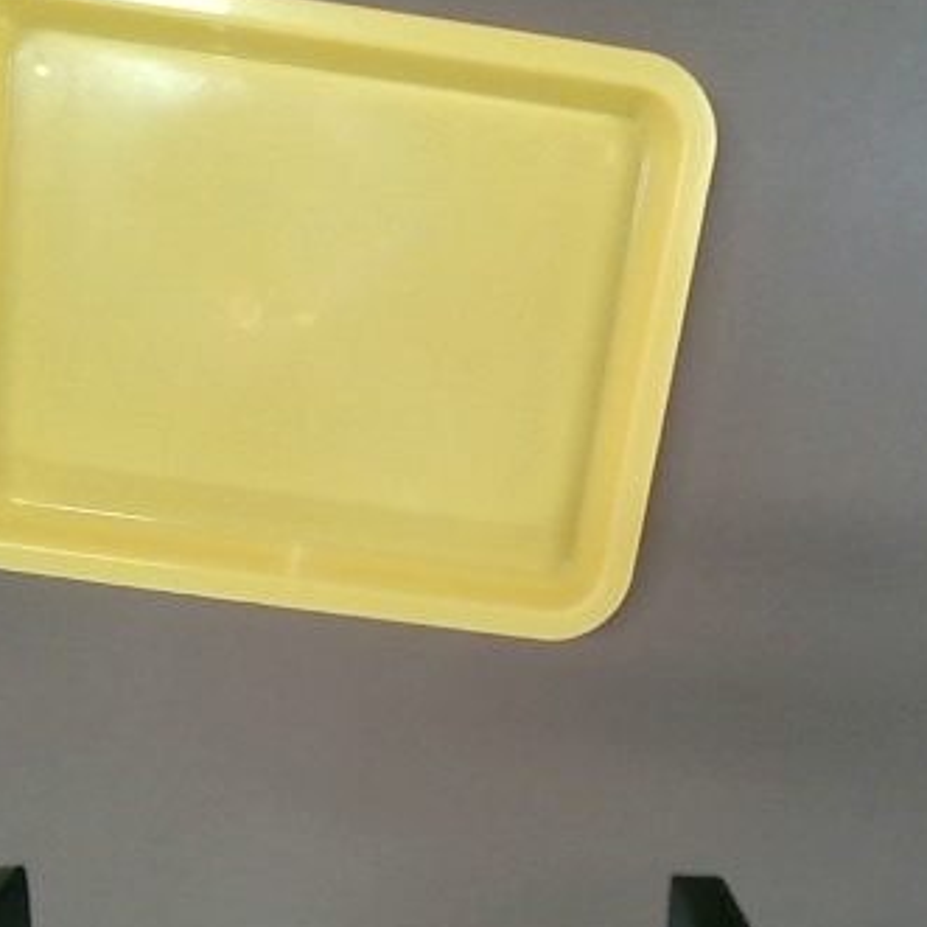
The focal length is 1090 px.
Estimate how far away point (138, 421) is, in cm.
51.7
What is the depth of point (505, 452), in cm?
52.3
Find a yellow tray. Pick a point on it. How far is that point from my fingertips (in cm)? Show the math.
Where the fingertips would meet: pixel (361, 897), depth ≈ 16.4 cm
Yellow tray: pixel (259, 583), depth ≈ 51.1 cm
Forward = object depth − fingertip depth = 51.1 − 16.4 = 34.7 cm
Right of the fingertips ≈ -7.1 cm
Down from the fingertips ≈ -2.2 cm
Straight-line distance = √(forward² + right² + down²) = √(34.7² + (-7.1)² + (-2.2)²) = 35.5 cm
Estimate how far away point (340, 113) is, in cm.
48.3
